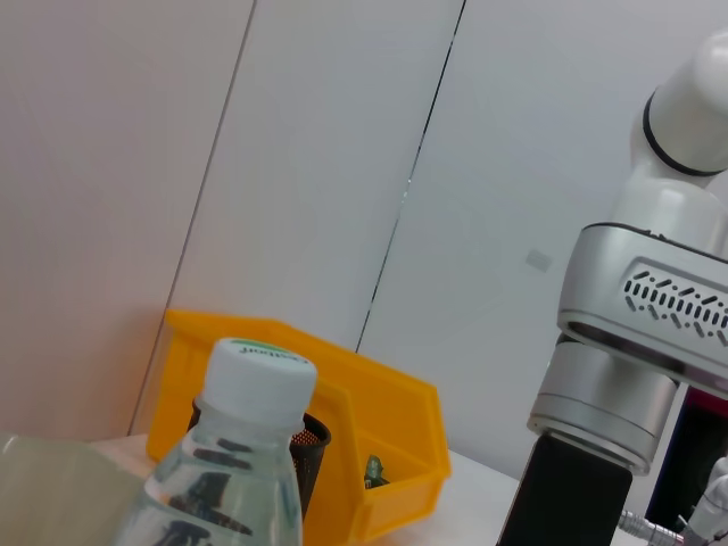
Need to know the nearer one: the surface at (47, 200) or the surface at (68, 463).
The surface at (68, 463).
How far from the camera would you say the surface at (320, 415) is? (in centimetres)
47.5 cm.
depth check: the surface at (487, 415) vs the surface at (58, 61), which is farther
The surface at (487, 415).
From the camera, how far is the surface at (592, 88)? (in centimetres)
87.1 cm.
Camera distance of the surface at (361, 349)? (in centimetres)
97.3 cm.
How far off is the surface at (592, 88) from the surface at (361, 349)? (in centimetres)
45.6 cm.
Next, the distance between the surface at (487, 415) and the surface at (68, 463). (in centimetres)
60.8 cm.
